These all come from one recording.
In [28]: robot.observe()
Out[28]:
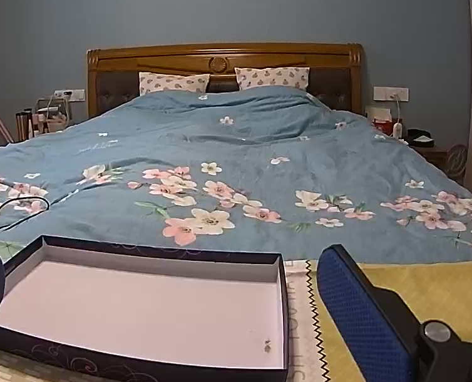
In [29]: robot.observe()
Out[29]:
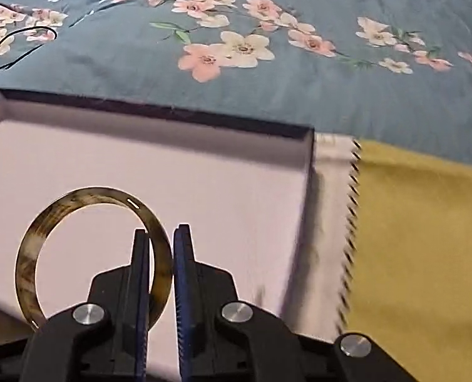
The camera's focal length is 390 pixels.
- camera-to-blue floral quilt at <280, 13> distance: 68.4 cm
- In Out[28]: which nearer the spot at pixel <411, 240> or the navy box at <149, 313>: The navy box at <149, 313>
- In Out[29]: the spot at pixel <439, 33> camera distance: 69.7 cm
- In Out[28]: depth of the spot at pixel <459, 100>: 232.9 cm
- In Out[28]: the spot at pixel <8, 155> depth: 124.5 cm
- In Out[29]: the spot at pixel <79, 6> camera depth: 82.3 cm
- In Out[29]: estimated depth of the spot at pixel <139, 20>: 57.0 cm
